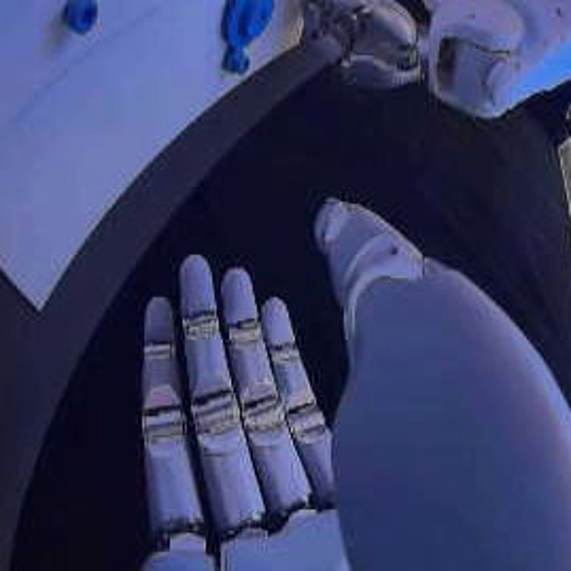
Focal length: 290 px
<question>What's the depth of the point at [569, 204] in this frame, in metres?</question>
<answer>1.284 m</answer>
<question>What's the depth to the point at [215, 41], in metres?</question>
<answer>0.232 m</answer>
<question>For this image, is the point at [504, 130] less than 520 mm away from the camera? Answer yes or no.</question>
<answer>No</answer>
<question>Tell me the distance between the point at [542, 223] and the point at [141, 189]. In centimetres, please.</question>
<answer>162.7 cm</answer>
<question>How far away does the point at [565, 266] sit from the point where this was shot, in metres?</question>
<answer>1.014 m</answer>
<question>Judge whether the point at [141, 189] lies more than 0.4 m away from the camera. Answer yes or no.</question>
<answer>No</answer>
